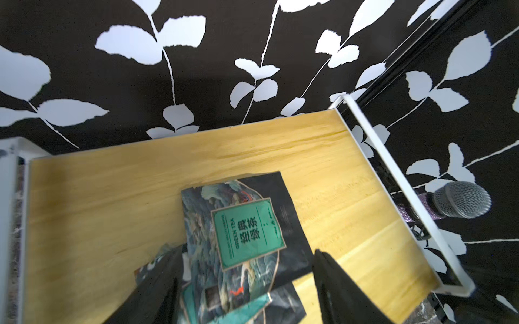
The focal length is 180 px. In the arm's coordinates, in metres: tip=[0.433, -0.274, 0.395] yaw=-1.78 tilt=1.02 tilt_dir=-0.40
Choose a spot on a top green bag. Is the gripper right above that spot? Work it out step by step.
Top green bag: at (246, 232)
Spot straight below the gripper: (241, 262)
Gap right in the picture ≈ 0.003 m
Gap up in the picture ≈ 0.018 m
Picture right, in the arm's axes = (cos(yaw), sin(yaw)) = (cos(-1.78), sin(-1.78)) = (-0.208, -0.978)
Picture up, in the arm's axes = (-sin(yaw), cos(yaw)) = (0.978, -0.208)
Move = gap right · picture right + gap up · picture up = 0.003 · (-0.208, -0.978) + 0.018 · (0.978, -0.208) = (0.017, -0.007) m
New position = tip + move = (0.433, -0.274) + (0.017, -0.007) = (0.450, -0.281) m
Length of the move = √(0.017² + (-0.007)²) = 0.018 m
Lined up (within 0.02 m)? 0.018 < 0.02, so yes
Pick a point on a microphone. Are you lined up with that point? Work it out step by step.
Microphone: at (461, 199)
Spot straight below the gripper: (241, 262)
Gap right in the picture ≈ 0.323 m
Gap up in the picture ≈ 0.075 m
Picture right, in the arm's axes = (cos(yaw), sin(yaw)) = (cos(-1.78), sin(-1.78)) = (-0.208, -0.978)
Picture up, in the arm's axes = (-sin(yaw), cos(yaw)) = (0.978, -0.208)
Move = gap right · picture right + gap up · picture up = 0.323 · (-0.208, -0.978) + 0.075 · (0.978, -0.208) = (0.006, -0.331) m
New position = tip + move = (0.433, -0.274) + (0.006, -0.331) = (0.439, -0.605) m
Length of the move = √(0.006² + (-0.331)²) = 0.331 m
Lined up (within 0.02 m)? 0.331 ≥ 0.02, so no
